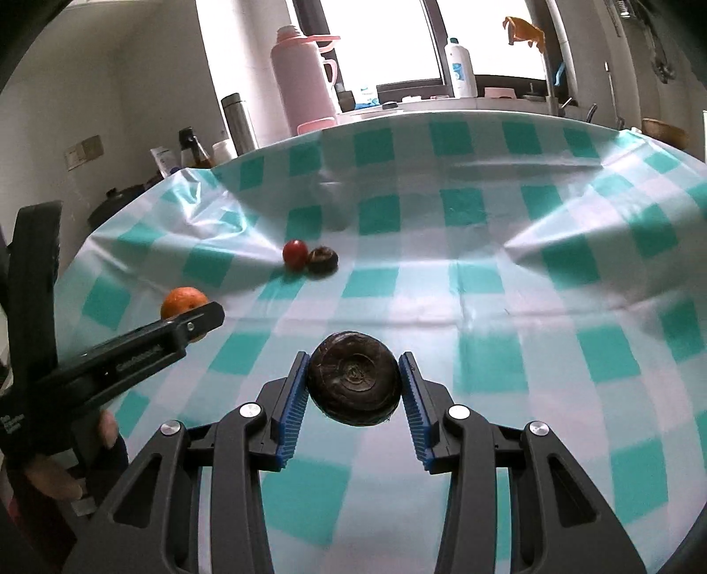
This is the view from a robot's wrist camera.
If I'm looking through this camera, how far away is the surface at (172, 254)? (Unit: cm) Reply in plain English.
The z-distance from the camera to the surface at (172, 254) is 29.2 cm.

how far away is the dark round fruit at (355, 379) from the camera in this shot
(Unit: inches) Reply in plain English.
From the viewpoint of this photo, the dark round fruit at (355, 379) is 4.1 in away.

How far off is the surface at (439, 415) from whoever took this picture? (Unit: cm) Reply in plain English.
From the lens, the surface at (439, 415) is about 7.7 cm away.

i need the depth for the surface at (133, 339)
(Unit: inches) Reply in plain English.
The estimated depth of the surface at (133, 339) from the camera is 3.4 in.

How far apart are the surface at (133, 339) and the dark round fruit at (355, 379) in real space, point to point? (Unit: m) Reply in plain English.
The real-world distance between the surface at (133, 339) and the dark round fruit at (355, 379) is approximately 0.100 m.

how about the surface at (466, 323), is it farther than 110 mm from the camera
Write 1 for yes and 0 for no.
1

